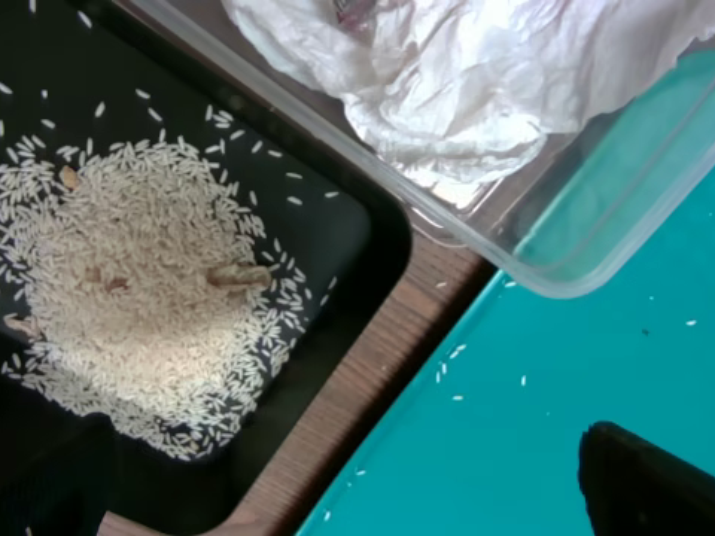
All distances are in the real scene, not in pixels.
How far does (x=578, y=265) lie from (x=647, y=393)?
0.188m

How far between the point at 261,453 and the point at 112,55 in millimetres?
195

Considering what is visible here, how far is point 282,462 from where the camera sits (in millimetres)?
271

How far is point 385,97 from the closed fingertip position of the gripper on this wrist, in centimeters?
12.8

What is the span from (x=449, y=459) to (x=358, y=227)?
0.148 m

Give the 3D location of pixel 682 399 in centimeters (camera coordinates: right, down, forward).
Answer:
(19.9, 8.1, 29.5)

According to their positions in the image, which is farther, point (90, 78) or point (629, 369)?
point (629, 369)

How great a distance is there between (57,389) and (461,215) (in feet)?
0.712

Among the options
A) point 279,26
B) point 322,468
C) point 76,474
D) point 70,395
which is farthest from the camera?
point 322,468

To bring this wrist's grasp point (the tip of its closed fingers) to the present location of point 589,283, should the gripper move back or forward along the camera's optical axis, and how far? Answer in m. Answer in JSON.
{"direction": "forward", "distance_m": 0.054}

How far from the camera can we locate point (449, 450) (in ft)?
0.919

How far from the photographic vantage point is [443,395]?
27.0 cm

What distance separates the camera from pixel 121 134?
21.1 centimetres

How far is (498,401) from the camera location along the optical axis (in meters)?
0.276

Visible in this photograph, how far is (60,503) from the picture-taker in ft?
0.253

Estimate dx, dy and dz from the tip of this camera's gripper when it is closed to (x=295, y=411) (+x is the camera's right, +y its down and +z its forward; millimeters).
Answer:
(-28, 36, 139)

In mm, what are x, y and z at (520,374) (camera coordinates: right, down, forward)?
(92, 60, 274)

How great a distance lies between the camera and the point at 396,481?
281 millimetres

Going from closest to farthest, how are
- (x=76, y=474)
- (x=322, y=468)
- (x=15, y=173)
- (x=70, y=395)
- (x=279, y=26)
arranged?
(x=76, y=474), (x=279, y=26), (x=15, y=173), (x=70, y=395), (x=322, y=468)

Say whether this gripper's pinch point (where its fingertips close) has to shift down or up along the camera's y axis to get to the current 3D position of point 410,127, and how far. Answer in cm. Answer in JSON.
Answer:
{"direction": "up", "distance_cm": 8.7}

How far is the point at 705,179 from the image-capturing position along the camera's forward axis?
0.259 meters

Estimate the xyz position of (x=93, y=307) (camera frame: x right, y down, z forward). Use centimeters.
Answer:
(-12.6, 1.9, 22.8)

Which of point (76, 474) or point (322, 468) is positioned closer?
point (76, 474)

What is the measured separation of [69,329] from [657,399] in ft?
1.083

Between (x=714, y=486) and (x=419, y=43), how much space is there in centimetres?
16.1

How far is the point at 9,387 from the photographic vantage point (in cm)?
23.2
